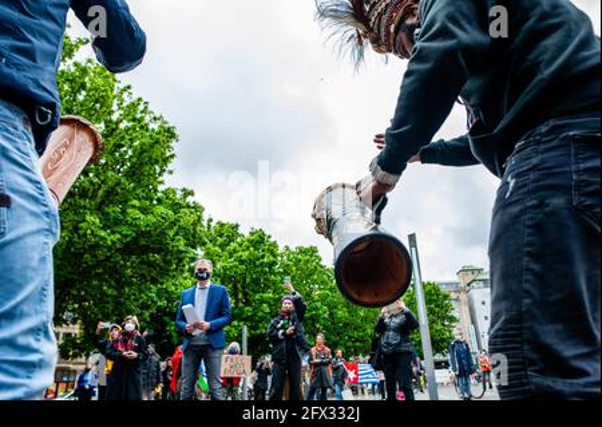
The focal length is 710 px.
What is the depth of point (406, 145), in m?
2.043
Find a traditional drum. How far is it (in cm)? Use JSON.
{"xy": [361, 248], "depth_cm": 206.5}
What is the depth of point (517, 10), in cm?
199.8
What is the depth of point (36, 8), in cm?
222.6
